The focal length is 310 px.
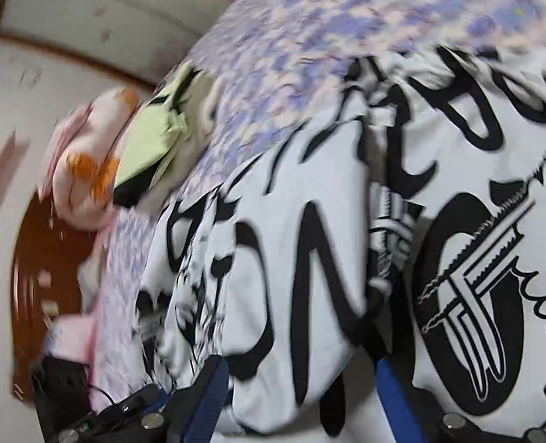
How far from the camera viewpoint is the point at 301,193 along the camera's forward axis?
17.6cm

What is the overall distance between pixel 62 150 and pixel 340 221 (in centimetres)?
132.5

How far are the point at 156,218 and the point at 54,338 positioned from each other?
807 millimetres

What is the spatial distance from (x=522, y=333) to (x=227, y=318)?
16.4 centimetres

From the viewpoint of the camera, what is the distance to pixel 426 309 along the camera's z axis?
133mm

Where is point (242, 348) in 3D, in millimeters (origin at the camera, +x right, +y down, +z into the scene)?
(-19, 73, 167)

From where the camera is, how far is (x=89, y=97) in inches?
71.30

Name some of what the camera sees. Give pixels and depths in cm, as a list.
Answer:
- wooden headboard (41, 276): 117.0 cm
- pink plush (86, 172): 109.2 cm

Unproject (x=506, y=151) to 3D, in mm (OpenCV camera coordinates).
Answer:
(128, -47, 134)

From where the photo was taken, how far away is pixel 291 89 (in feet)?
1.23

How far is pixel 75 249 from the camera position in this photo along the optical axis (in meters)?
1.34

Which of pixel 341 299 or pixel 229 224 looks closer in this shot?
pixel 341 299

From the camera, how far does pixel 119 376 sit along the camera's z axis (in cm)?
57.1

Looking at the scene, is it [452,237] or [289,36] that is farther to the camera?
[289,36]

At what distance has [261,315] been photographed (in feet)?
0.55

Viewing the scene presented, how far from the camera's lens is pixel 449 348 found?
11.8 cm

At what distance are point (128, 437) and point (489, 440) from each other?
0.10m
